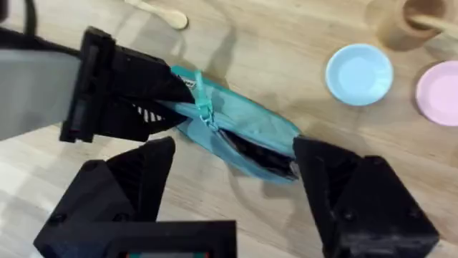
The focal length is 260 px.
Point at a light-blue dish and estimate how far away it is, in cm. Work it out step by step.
Pixel: (360, 67)
Opposite edges: (359, 44), (359, 105)
Size in the image = 105 - 44 = 61 px
Physical size ≈ 7.9 cm
Distance = focal length * physical size / size in the image = 260 * 7.9 / 61 = 33.7 cm
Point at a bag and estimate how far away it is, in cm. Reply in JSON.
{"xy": [237, 129], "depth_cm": 27.7}
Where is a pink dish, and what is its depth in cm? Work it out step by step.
Pixel: (438, 83)
Opposite edges: (437, 65), (437, 122)
Size in the image = 122 - 65 = 57 px
Physical size ≈ 7.1 cm
Distance = focal length * physical size / size in the image = 260 * 7.1 / 57 = 32.4 cm
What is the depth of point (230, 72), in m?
0.378
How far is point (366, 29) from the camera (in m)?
0.347
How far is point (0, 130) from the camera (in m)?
0.162
